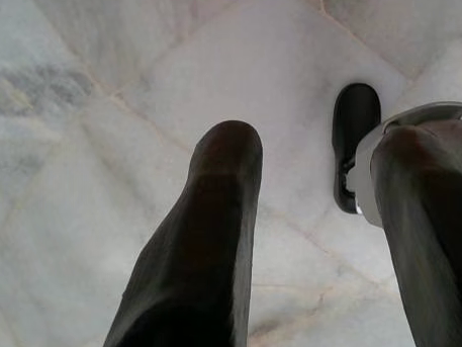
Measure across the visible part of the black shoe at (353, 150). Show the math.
Real size ≈ 19.9 cm
Edge pixels: (349, 212), (359, 84)
Apparent size = √((359 - 349)² + (212 - 84)²) = 128 px
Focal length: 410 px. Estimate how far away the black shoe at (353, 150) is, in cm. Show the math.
Distance = focal length · real size / apparent size = 410 · 19.9 / 128 = 63.7 cm
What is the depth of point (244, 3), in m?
0.620
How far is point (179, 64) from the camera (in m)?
0.640
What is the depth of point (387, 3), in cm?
61.2
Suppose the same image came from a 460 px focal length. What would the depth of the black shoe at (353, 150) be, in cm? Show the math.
Distance = focal length · real size / apparent size = 460 · 19.9 / 128 = 71.5 cm
